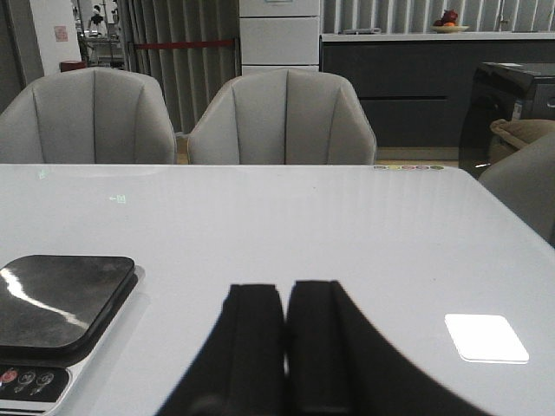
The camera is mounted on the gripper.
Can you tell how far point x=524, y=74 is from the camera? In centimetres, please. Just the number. 168.3
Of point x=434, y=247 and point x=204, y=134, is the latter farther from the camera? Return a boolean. True
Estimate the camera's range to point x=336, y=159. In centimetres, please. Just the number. 111.1
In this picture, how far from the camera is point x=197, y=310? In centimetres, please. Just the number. 43.8
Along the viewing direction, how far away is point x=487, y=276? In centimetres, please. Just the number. 49.1
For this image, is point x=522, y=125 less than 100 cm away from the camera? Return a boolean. False
